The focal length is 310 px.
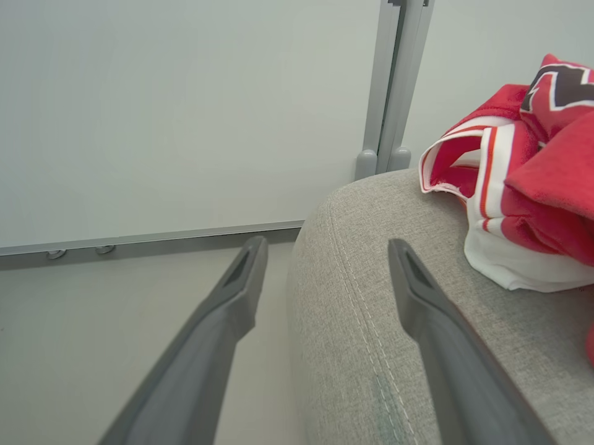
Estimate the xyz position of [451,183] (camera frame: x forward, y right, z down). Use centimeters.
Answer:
(24.0, 12.7, -3.2)

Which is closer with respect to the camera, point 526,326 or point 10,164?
point 526,326

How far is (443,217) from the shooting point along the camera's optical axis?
227 millimetres

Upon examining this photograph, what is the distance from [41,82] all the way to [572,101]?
59.9 cm

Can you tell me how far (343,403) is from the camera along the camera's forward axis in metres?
0.18

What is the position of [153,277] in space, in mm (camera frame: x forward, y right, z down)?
(644, -297, 115)

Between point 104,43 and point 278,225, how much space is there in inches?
16.42

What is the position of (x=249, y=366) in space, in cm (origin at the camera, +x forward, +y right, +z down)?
(49.7, -7.7, 23.4)

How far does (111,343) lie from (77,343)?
0.193 ft

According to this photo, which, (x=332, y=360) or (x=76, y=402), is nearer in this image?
(x=332, y=360)

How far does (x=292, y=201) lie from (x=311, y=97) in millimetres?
209

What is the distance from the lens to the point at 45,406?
18.00 inches

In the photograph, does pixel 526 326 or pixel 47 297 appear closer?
pixel 526 326

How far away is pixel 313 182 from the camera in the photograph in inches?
23.69

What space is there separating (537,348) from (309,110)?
1.501ft

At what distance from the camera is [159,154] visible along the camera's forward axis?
20.81 inches

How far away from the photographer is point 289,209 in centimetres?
63.6

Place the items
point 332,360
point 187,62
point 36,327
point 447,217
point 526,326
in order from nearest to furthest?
point 526,326 → point 332,360 → point 447,217 → point 187,62 → point 36,327

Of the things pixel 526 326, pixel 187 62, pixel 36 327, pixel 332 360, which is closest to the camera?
pixel 526 326

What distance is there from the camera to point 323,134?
54.1 cm

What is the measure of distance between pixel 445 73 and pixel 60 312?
82.2 cm

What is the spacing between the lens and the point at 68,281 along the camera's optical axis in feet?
2.11

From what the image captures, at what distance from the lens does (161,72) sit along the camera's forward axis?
1.473 feet
